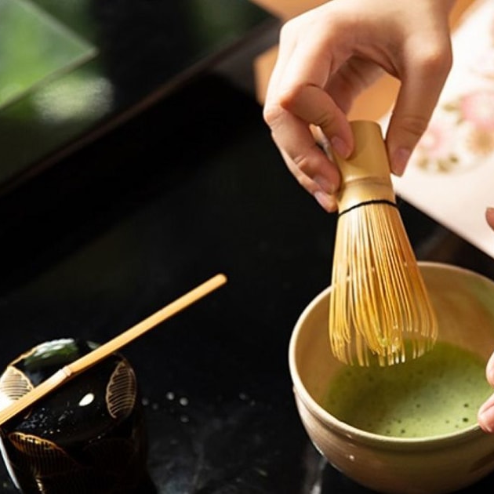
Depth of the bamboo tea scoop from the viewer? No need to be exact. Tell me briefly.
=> Looks like 81 cm.
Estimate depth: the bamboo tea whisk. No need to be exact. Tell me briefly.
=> I'd estimate 81 cm.
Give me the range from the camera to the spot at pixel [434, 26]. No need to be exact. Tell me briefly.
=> It's roughly 90 cm from the lens.
